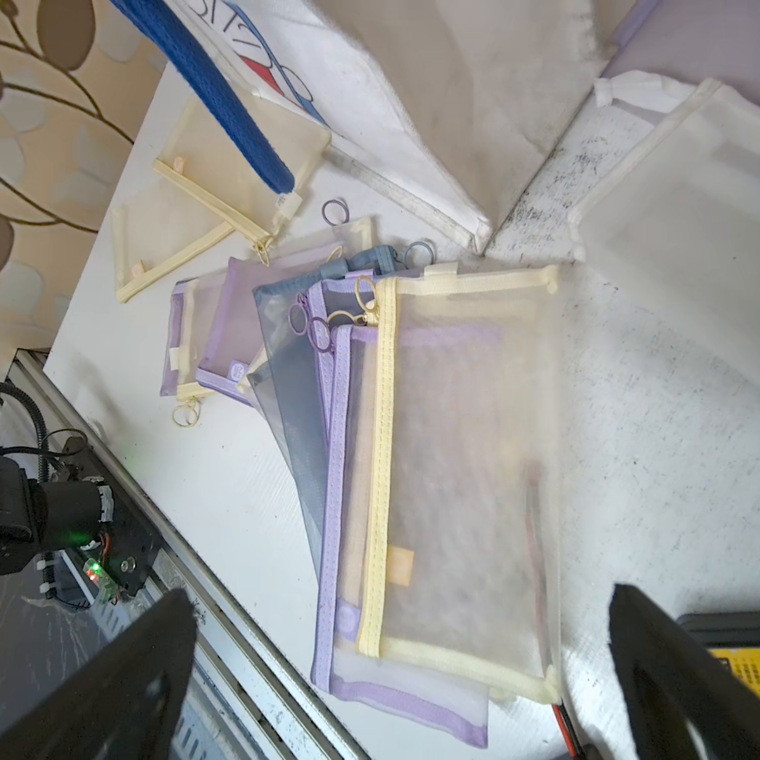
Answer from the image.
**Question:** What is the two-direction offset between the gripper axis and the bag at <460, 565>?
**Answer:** 44 mm right and 148 mm down

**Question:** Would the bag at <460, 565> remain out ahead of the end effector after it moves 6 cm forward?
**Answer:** Yes

